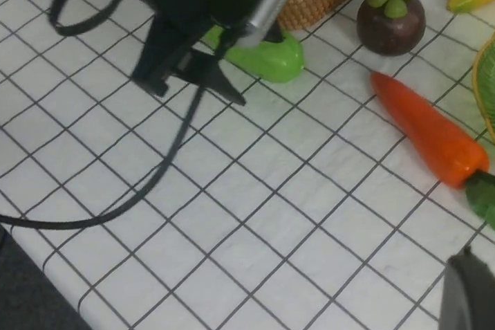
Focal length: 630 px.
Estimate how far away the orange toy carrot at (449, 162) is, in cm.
49.7
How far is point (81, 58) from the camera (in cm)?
63.6
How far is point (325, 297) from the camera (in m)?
0.476
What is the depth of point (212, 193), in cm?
53.6
